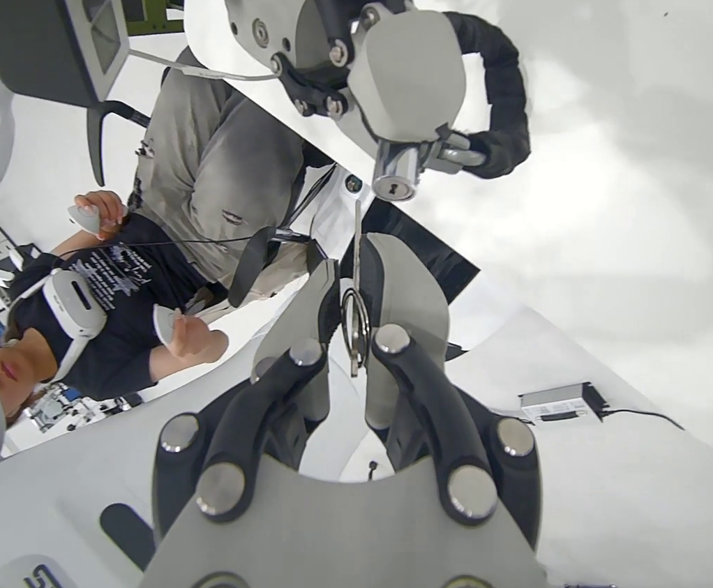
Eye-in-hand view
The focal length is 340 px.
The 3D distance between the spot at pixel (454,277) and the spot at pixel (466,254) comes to 0.433 m.
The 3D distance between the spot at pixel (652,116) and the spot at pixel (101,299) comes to 0.966 m.
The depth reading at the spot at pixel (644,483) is 1.342 m.
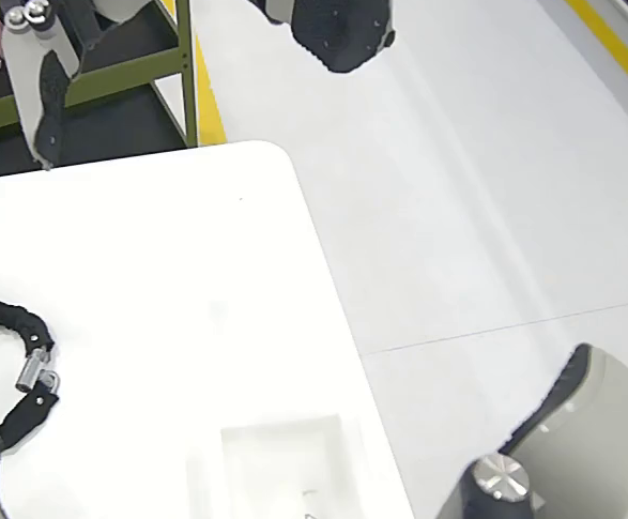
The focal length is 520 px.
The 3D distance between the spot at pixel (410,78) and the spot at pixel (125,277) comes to 1.528 m.
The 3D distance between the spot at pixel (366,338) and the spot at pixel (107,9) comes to 1.114 m.
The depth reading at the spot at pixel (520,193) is 1.657 m.
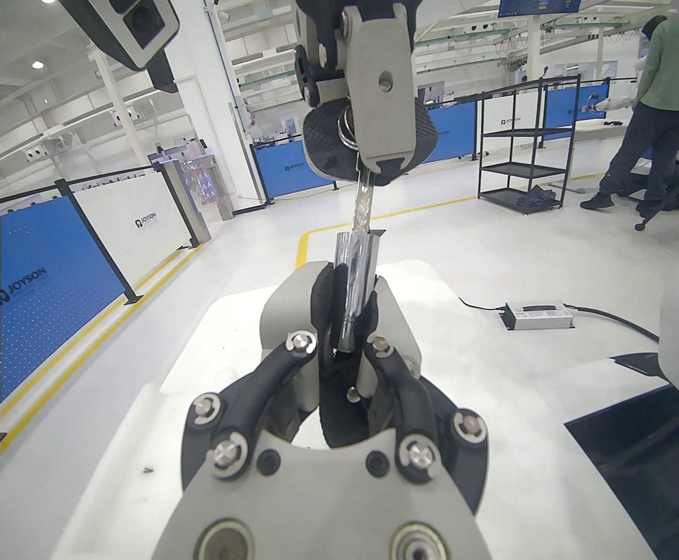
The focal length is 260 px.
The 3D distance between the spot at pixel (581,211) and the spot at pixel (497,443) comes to 2.916 m.
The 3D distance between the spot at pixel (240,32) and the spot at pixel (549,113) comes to 5.794 m.
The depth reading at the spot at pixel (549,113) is 4.102 m.
